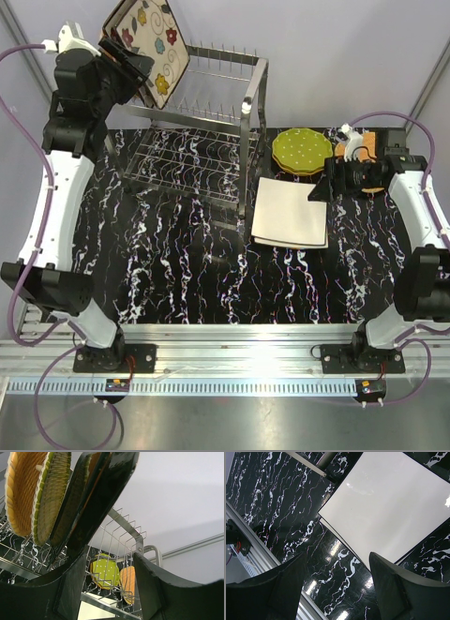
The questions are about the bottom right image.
From where this photo was taken, how far away is the rack leg at pixel (324, 460) in cm? Approximately 29.5 cm
From where this photo was taken, how far away is the white plate at pixel (390, 504) in cm? Approximately 28.2 cm
From where this photo was taken, how far away is the spot at (322, 488) in cm? Approximately 38.3 cm
From where this photo was taken, how far away is the spot at (313, 510) in cm? Approximately 40.2 cm
From where this photo was taken, how far away is the spot at (283, 495) in cm? Approximately 46.2 cm
From where this photo was taken, how far away is the spot at (278, 459) in cm? Approximately 46.5 cm
What's the front-to-back distance from the spot at (388, 535) to the spot at (338, 482), relative to the camera in cm? Approximately 7.1 cm
